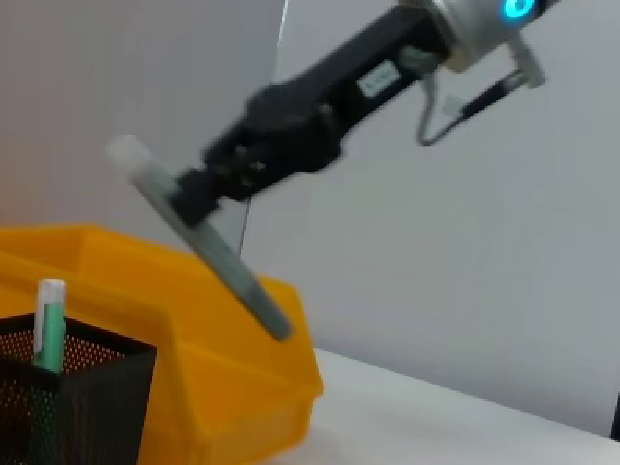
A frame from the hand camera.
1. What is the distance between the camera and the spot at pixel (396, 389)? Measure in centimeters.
86.5 cm
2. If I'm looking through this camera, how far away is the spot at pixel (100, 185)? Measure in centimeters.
76.1 cm
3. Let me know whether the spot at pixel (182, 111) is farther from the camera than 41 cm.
yes
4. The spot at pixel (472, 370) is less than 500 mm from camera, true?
no
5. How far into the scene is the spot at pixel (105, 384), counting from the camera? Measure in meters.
0.440 m
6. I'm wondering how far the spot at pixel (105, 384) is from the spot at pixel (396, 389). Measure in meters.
0.465 m
